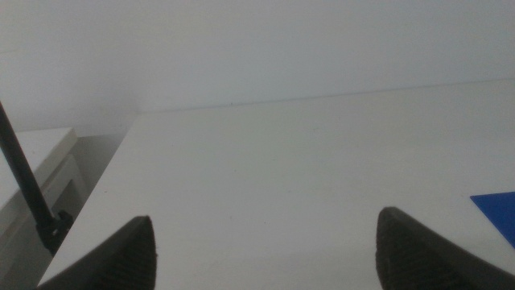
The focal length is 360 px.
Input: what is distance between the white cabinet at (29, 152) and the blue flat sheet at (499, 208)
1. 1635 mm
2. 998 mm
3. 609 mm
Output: 3
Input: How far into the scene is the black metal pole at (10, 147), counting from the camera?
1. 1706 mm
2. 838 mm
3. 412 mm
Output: 3
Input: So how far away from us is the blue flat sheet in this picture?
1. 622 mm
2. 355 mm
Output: 2
